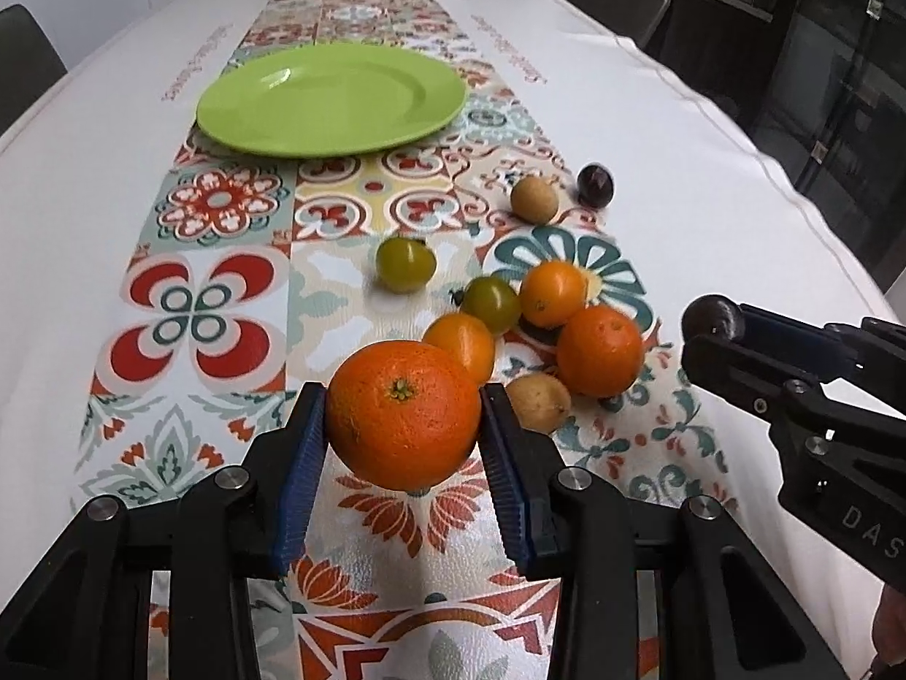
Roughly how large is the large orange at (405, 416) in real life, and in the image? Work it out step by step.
Actual size ~ 3.8 cm
Edges: (325, 405), (478, 426)
Apparent size = sqrt((478 - 325)**2 + (426 - 405)**2) = 154 px
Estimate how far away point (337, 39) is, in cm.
48.9
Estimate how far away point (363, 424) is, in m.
0.10
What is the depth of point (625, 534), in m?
0.06
